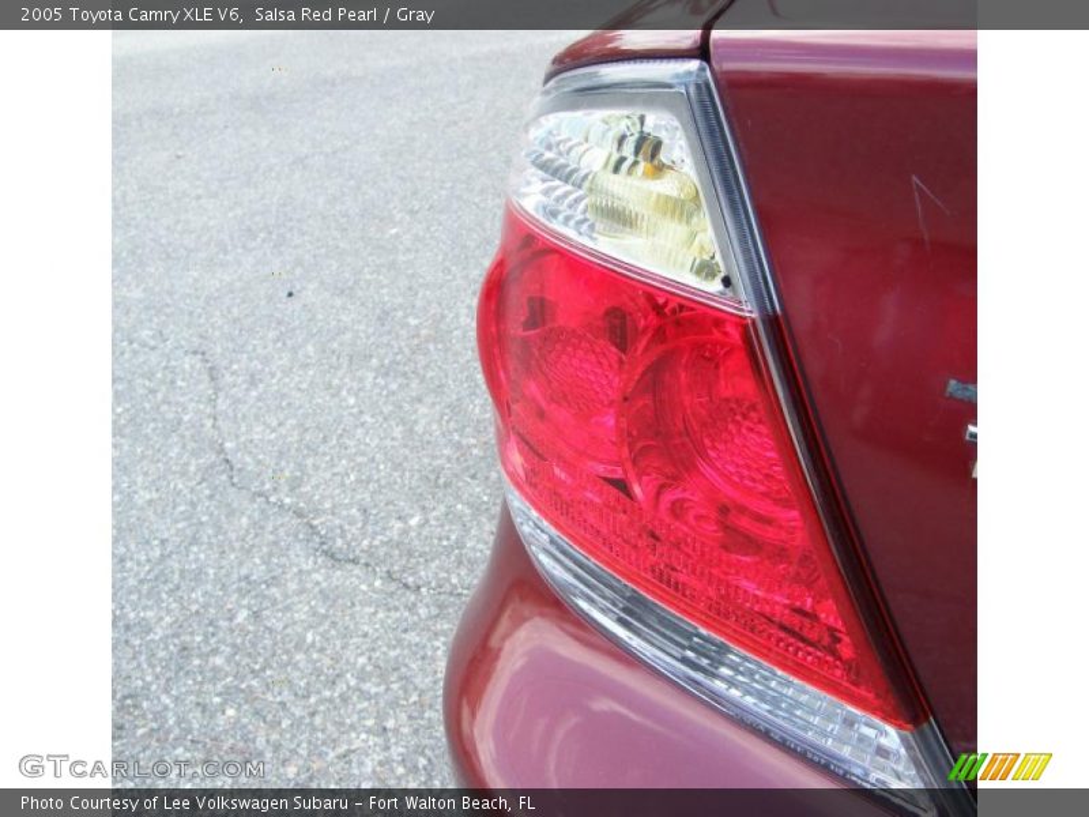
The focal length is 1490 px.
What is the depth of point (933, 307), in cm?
76.8
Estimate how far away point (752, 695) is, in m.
0.863
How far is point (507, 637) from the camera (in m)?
0.943
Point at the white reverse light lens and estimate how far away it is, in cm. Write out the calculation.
Position in the image: (622, 192)
Opposite edges: (530, 127), (728, 279)
Span in the image = sqrt((728 - 530)^2 + (279 - 127)^2) = 250 px
Real span: about 14.1 cm
Depth = focal length * real span / span in the image = 1490 * 14.1 / 250 = 84.0 cm
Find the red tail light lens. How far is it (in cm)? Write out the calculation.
Position in the image: (670, 460)
Opposite edges: (502, 244), (899, 726)
Span in the image = sqrt((899 - 502)^2 + (726 - 244)^2) = 624 px
Real span: about 35.8 cm
Depth = focal length * real span / span in the image = 1490 * 35.8 / 624 = 85.5 cm
